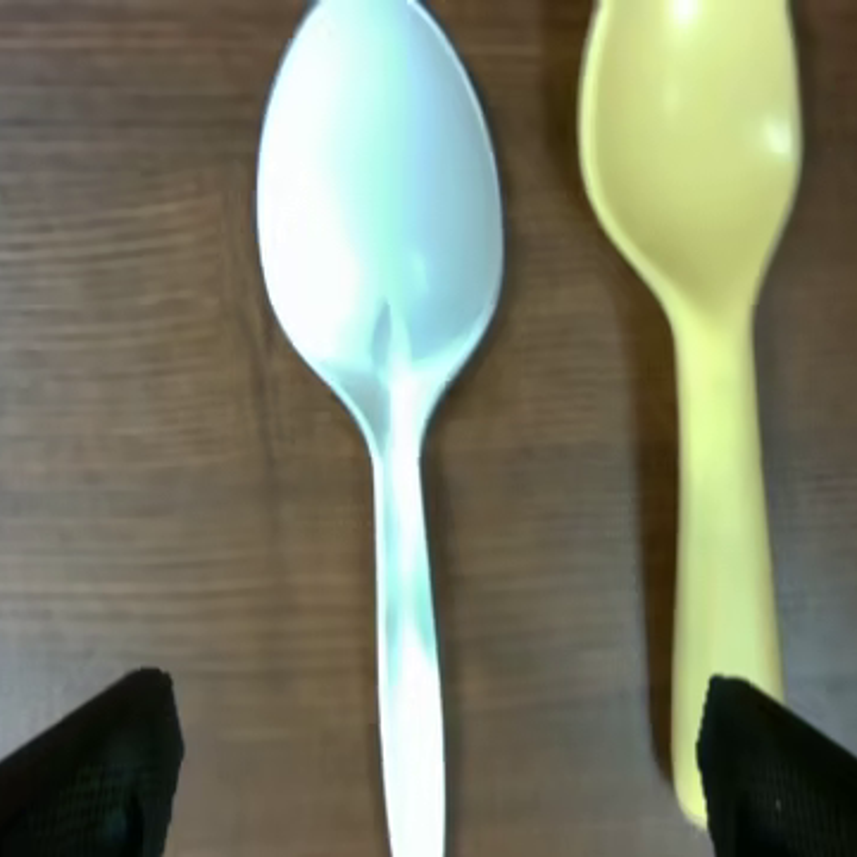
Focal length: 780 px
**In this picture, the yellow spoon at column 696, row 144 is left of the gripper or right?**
Right.

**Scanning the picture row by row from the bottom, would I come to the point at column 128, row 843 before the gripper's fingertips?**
Yes.

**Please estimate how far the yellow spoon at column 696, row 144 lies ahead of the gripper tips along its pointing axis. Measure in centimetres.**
4.7 cm.

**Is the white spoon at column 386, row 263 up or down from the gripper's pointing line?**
Up.

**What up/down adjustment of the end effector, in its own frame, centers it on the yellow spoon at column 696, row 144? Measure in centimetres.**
Up by 6.2 cm.

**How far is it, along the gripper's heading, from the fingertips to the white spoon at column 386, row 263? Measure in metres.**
0.046 m.

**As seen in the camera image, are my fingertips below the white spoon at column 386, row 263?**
Yes.

